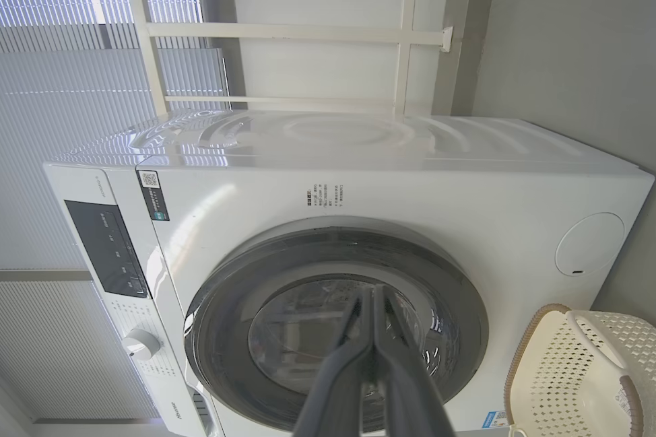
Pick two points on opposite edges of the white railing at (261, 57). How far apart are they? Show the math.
True size: about 76.0 cm
Endpoints: (143, 57), (409, 57)
Apparent size = 409 - 143 = 266 px
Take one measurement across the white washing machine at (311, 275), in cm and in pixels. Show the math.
True size: about 75.4 cm
Endpoints: (93, 275), (605, 275)
Apparent size = 605 - 93 = 512 px
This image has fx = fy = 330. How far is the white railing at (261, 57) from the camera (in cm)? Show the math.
Distance from the camera = focal length * true size / apparent size = 330 * 76.0 / 266 = 94.3 cm
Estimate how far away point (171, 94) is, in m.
1.00
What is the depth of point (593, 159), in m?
0.46
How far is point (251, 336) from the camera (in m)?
0.50
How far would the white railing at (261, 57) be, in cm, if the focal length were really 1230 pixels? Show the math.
Distance from the camera = focal length * true size / apparent size = 1230 * 76.0 / 266 = 351.4 cm
